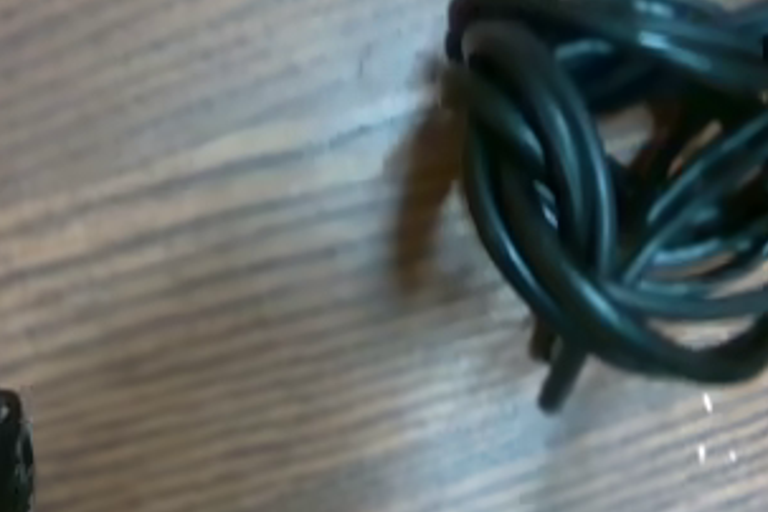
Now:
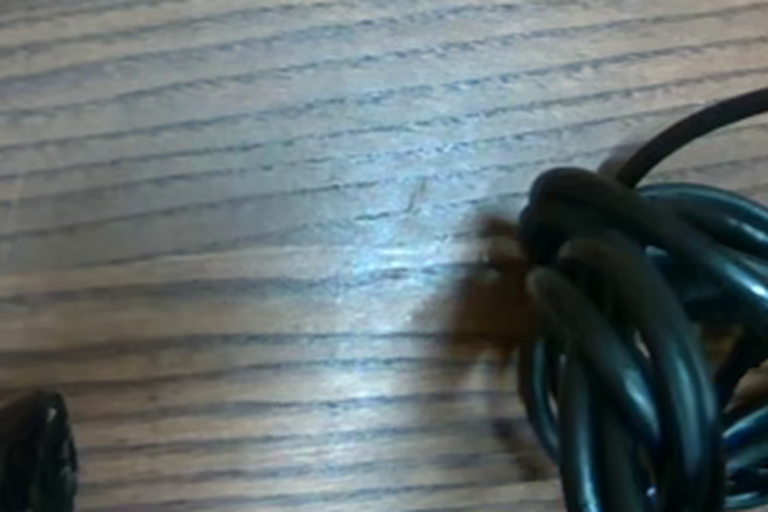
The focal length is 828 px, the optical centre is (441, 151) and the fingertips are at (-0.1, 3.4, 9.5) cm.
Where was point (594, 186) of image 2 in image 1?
out of view
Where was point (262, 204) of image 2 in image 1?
[231, 97]
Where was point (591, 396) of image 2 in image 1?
[488, 152]
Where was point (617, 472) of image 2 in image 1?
[515, 206]
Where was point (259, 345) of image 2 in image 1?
[255, 215]
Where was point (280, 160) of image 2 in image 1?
[238, 58]
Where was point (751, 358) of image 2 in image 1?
[692, 125]
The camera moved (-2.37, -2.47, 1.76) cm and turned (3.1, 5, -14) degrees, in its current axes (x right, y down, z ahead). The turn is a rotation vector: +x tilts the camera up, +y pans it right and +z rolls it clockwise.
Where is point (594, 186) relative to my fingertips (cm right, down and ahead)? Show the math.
Same point in image 1: out of view, so can't triangulate
Estimated depth ≈ 13.0 cm
Right of the camera = (x - centre x) × depth / focal length = (594 - 441) × 13.0 / 828 = 2.4 cm
Down from the camera = (y - centre y) × depth / focal length = (186 - 151) × 13.0 / 828 = 0.5 cm
From the fingertips = (right, down, depth) - fingertips = (2.4, 0.5, 13.0) - (-0.1, 3.4, 9.5) = (2.5, -2.9, 3.5) cm
Would the fingertips close on that exact spot? no
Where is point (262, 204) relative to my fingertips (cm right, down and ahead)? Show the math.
Same point in image 1: (231, 97)
Lens distortion: small
With the camera's turn undone = (231, 97) rotated by (-3.1, -5, 14) degrees = (168, 81)
Shift in y = 81 - 204 = -123 px
Pixels from centre = 81 - 151 = -70 px
Depth = (focal length × move down - pixels from centre × move ahead) / shift = (828 × (-2.47) - (-70) × 1.76) / (-123) = (-2045.16 - (-123.2)) / (-123) = -1921.96 / (-123) = 15.6 cm
Right of the camera = (x - centre x) × depth / focal length = (262 - 441) × 15.6 / 828 = -3.4 cm
Down from the camera = (y - centre y) × depth / focal length = (204 - 151) × 15.6 / 828 = 1.0 cm
From the fingertips = (right, down, depth) - fingertips = (-3.4, 1.0, 15.6) - (-0.1, 3.4, 9.5) = (-3.3, -2.4, 6.1) cm
Would the fingertips close on that exact spot? no
